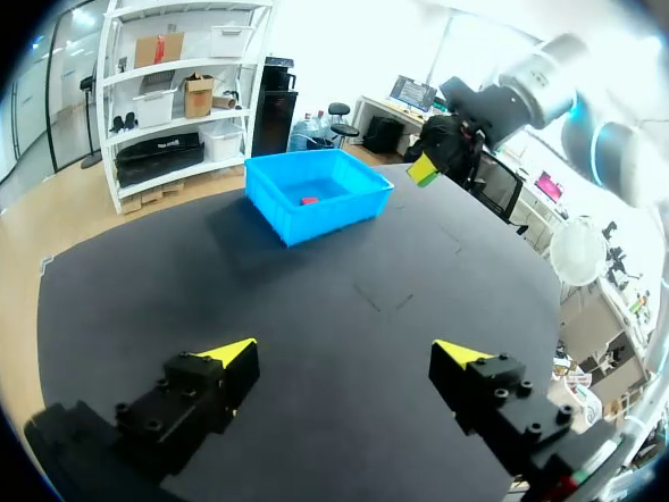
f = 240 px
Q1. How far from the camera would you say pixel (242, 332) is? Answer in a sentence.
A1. Pixel (242, 332) sits about 0.24 meters away.

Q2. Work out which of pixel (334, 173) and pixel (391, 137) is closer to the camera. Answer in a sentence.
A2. It's pixel (334, 173).

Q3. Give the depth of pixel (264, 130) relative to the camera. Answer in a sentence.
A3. I'd say 1.78 meters.

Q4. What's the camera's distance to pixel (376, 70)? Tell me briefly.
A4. Around 2.23 meters.

